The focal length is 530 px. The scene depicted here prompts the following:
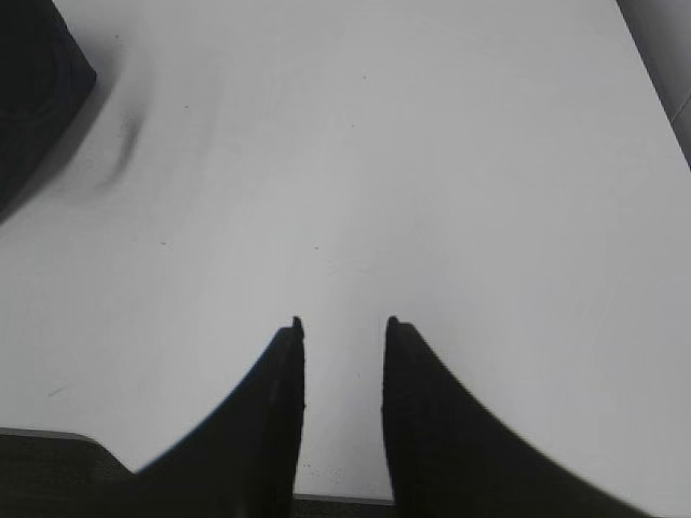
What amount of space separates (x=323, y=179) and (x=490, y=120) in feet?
0.559

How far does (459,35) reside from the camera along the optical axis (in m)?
0.570

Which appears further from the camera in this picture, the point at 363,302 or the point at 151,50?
the point at 151,50

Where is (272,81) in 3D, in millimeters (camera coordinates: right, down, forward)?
(-74, -155, 520)

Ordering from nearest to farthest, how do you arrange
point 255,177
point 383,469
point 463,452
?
1. point 463,452
2. point 383,469
3. point 255,177

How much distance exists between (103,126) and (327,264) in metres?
0.250

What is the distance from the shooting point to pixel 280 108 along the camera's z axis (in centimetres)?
49.7

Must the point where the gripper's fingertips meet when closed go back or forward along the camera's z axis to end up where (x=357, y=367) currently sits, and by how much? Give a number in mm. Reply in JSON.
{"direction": "forward", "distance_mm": 228}

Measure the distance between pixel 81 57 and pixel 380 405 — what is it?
390 millimetres

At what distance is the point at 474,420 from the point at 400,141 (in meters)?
0.411

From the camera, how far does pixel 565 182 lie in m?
0.448

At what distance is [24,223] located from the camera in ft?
1.359

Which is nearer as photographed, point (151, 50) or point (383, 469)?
point (383, 469)

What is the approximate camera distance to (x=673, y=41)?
1.791ft

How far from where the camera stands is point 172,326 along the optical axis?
365 mm

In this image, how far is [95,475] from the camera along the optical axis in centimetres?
30.8

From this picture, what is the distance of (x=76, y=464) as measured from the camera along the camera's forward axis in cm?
31.1

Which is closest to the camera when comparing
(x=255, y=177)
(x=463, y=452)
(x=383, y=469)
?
(x=463, y=452)

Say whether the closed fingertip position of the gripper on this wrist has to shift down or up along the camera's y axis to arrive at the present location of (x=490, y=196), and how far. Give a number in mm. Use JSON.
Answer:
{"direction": "up", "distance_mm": 60}

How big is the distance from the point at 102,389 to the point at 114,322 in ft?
0.155

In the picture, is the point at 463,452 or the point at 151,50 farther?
the point at 151,50

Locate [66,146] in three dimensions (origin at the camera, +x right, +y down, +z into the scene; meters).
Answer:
(-0.244, -0.081, 0.464)

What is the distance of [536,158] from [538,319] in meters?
0.160

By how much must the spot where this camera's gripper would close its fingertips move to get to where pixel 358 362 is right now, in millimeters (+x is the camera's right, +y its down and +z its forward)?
(8, 56, 231)

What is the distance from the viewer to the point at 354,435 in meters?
0.325

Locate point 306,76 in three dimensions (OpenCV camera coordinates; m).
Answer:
(-0.041, -0.162, 0.525)

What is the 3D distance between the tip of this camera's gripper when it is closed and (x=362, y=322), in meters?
0.250
